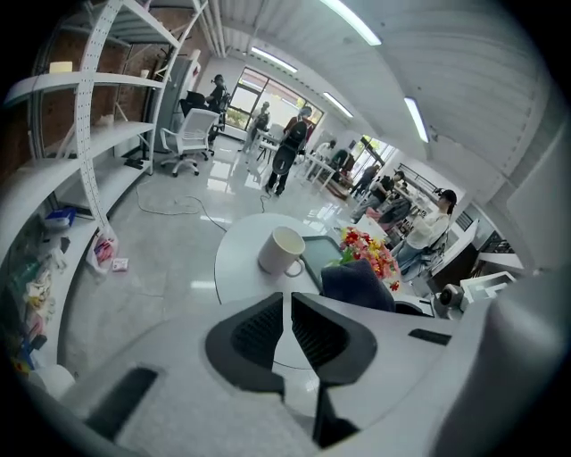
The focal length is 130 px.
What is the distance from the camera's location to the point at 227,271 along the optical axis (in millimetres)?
263

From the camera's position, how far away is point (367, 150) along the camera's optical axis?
4177mm

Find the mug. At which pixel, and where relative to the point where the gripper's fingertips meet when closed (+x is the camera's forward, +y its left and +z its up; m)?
[283, 251], offset (0.159, 0.013, 0.006)

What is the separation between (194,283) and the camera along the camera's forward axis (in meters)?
0.744

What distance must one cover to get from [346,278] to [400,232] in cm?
391.6

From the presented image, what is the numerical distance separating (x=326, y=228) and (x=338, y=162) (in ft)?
11.345

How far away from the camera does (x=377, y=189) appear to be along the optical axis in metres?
2.635

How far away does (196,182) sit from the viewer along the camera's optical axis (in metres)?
1.462

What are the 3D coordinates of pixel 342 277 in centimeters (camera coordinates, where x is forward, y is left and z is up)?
(13.1, -5.9, -5.2)

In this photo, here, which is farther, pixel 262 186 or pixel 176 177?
pixel 262 186

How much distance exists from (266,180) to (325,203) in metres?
1.514

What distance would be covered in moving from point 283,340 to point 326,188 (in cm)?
450.5

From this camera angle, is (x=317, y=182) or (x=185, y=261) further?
(x=317, y=182)

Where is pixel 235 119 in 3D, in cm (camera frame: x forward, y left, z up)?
(341.1, 154.1, 338.0)

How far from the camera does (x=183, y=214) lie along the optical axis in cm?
106.0

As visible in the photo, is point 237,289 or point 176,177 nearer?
point 237,289

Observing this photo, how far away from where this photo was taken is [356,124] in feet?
12.546

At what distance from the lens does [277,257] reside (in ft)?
0.919
